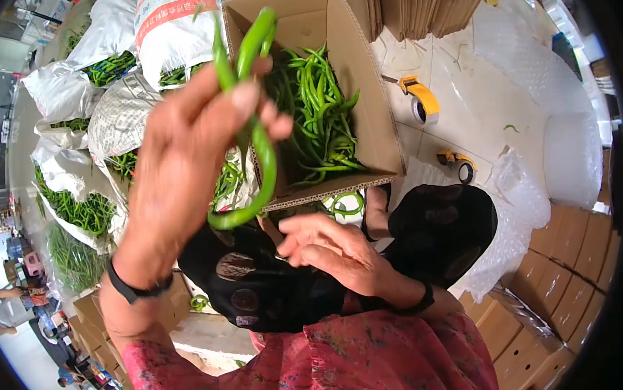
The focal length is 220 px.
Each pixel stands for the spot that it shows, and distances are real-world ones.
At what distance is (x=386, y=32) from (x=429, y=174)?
1.699ft

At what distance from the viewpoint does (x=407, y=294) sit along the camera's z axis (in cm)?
23.9

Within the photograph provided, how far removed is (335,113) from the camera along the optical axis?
43.3 cm

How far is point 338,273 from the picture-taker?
0.207 m

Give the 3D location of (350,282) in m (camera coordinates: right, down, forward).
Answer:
(0.041, 0.088, 0.206)

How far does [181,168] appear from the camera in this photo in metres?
0.099

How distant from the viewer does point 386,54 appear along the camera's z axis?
61.0cm

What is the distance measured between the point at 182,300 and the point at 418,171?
1.015 metres

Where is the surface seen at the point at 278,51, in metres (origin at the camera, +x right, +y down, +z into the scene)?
(-0.080, -0.370, 0.476)

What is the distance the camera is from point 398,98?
2.101 ft

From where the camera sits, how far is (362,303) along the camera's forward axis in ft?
1.106

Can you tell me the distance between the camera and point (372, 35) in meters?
0.562

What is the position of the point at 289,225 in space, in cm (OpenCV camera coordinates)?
(-2.4, 3.4, 23.9)

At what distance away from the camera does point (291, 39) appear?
16.32 inches

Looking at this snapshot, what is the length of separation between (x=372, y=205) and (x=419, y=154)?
237 millimetres

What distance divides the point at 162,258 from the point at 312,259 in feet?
0.439
